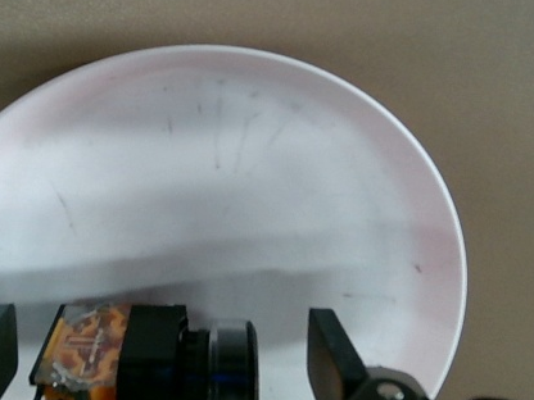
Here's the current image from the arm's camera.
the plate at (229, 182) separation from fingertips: 5 cm
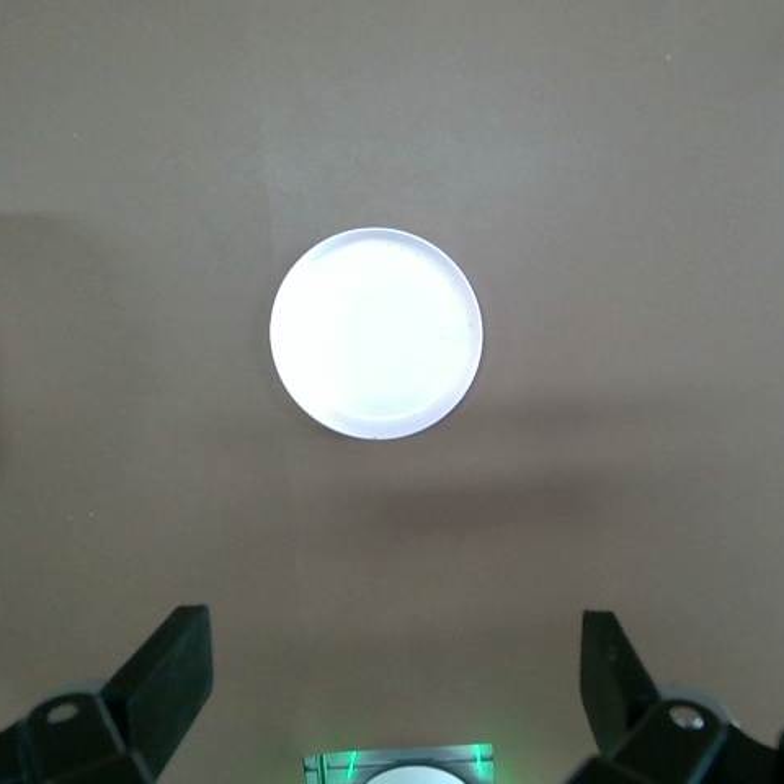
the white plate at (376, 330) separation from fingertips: 42 cm
